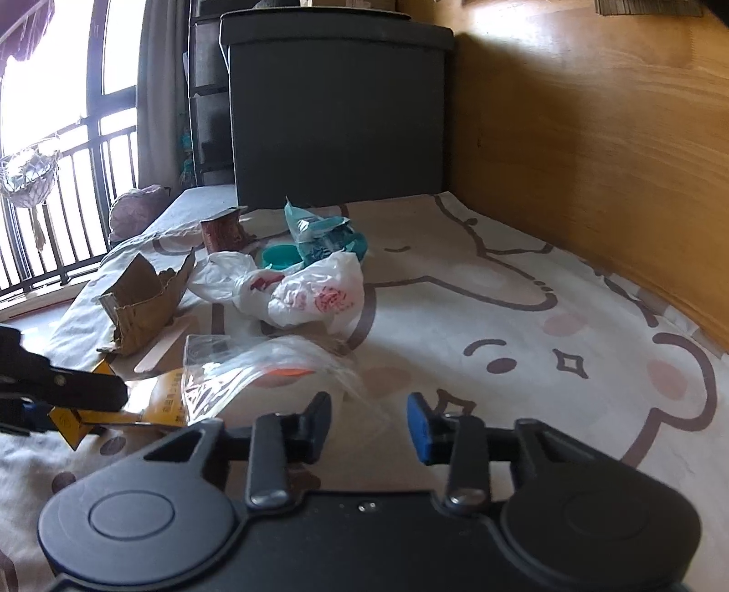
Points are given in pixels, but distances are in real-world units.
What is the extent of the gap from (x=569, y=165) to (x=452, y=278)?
8.14 inches

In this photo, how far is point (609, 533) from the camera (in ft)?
0.124

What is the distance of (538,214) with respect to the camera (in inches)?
15.55

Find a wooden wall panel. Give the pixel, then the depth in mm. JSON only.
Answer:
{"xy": [592, 159], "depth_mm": 291}

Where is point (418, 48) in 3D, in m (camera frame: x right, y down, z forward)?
(0.075, -0.434, 0.420)

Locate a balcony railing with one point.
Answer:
[54,205]

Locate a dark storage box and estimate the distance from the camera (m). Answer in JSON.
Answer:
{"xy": [337, 114], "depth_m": 0.445}

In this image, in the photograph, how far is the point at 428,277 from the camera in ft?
1.117

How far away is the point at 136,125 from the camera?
4.007 ft

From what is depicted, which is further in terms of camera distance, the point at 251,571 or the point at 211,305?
the point at 211,305

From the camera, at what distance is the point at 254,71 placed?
0.371m

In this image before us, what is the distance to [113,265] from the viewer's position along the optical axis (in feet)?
1.227

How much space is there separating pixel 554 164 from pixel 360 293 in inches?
12.50

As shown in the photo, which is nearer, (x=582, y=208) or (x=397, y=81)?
(x=582, y=208)

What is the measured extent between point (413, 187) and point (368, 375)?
424 millimetres

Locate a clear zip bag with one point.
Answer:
(269, 373)

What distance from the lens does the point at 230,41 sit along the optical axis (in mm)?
329

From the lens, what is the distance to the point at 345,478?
5.93 inches

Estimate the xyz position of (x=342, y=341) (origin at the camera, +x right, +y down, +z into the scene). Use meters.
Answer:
(-0.022, 0.018, 0.248)

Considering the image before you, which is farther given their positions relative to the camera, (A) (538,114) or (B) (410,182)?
(B) (410,182)

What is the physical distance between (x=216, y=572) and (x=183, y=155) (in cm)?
181.6
